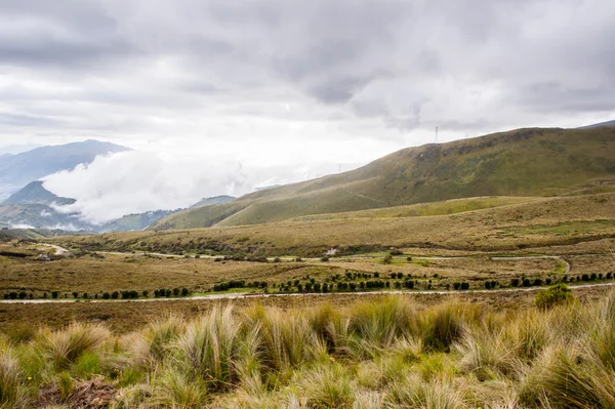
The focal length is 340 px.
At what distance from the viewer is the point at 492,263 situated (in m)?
48.1

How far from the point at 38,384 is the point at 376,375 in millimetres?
4860

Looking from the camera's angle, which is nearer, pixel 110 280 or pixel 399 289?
pixel 399 289

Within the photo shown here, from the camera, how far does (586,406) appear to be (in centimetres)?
309

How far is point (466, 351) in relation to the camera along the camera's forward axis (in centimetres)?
527

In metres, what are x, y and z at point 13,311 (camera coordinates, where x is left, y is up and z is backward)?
(24.55, -8.91, -28.66)

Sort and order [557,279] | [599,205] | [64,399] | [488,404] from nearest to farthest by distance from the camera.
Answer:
[488,404] → [64,399] → [557,279] → [599,205]

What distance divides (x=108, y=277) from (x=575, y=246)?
7145cm

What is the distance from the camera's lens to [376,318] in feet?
21.1

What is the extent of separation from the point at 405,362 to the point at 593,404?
2.35 metres

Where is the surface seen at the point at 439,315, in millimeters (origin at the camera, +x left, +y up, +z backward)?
(-2561, -2152, -6664)

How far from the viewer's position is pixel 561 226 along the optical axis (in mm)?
68875

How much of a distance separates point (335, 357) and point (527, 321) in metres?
3.08

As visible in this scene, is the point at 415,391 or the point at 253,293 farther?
the point at 253,293

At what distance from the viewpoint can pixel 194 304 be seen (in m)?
26.7

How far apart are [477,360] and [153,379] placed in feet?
14.4

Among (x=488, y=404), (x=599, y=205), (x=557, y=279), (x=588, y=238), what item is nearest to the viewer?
(x=488, y=404)

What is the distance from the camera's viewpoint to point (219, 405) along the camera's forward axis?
413 centimetres

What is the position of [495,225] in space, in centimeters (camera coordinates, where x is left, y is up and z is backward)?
(-4321, -471, -7875)

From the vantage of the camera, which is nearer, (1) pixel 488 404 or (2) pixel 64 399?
(1) pixel 488 404

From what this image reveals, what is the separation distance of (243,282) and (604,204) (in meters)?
83.6

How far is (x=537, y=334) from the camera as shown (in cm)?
496

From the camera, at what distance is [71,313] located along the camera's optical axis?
2755cm
